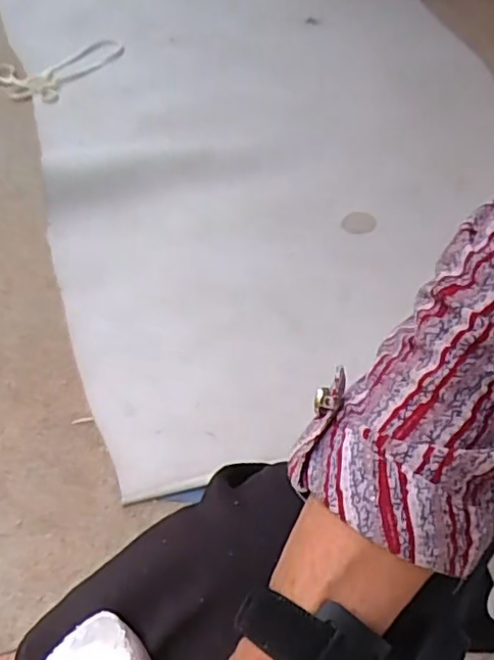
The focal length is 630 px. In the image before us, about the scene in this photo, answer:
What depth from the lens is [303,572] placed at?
228mm

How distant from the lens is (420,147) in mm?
1318

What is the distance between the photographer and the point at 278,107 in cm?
133.7

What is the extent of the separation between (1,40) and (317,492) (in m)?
1.539

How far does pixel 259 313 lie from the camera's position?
90.6 centimetres

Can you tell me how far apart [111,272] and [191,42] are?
2.153 ft

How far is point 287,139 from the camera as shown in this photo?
133.3 centimetres

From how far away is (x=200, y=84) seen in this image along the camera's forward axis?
4.252ft

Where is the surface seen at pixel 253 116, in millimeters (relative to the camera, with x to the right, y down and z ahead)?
(12, -425, 1323)

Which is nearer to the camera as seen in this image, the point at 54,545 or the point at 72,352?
the point at 54,545

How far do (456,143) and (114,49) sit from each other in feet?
2.429

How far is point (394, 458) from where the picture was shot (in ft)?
0.763

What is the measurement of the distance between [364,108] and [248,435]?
2.900ft

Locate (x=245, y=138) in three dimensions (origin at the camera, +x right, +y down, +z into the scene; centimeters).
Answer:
(-0.5, -38.1, 131.5)

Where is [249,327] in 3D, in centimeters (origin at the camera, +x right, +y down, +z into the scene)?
(0.3, -0.2, 88.8)

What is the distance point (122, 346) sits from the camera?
0.870 meters

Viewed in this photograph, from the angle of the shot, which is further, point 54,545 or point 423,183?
point 423,183

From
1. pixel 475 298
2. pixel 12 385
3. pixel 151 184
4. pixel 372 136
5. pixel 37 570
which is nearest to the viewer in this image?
pixel 475 298

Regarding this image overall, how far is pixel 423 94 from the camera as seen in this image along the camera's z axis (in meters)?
1.418

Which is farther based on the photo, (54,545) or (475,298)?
(54,545)

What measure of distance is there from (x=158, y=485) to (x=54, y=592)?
0.164 metres

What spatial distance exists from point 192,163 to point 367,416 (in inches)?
38.48

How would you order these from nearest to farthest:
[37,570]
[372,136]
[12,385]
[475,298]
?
1. [475,298]
2. [37,570]
3. [12,385]
4. [372,136]
